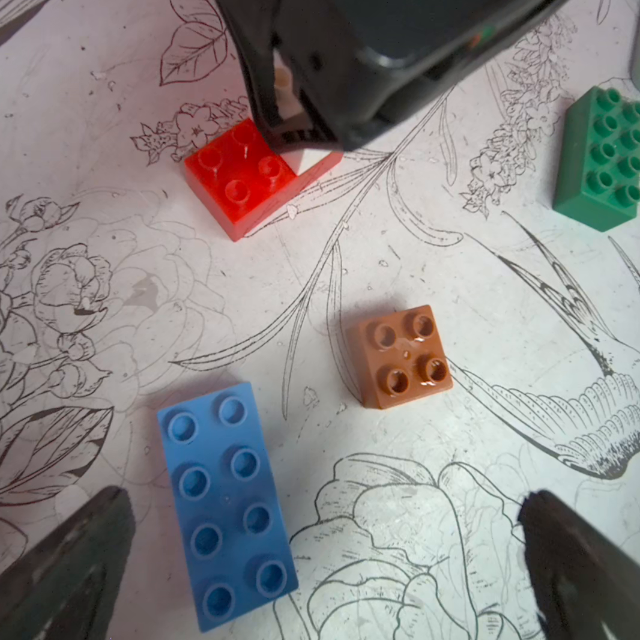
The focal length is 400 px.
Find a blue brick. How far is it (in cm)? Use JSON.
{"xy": [234, 537], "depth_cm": 13.1}
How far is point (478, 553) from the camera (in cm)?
16.6
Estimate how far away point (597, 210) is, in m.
0.204
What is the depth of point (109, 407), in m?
0.151
